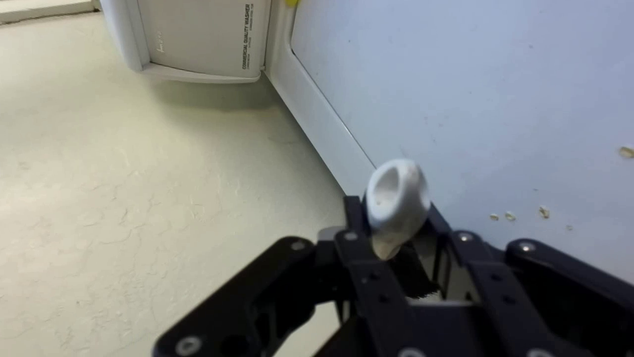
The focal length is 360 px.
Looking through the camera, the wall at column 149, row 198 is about 0.470 metres away.
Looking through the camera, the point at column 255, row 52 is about 0.479 metres away.
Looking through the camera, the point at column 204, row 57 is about 0.476 metres away.
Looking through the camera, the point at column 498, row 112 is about 0.244 metres away.
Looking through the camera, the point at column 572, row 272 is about 0.106 metres away.
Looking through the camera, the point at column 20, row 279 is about 0.394 metres away.
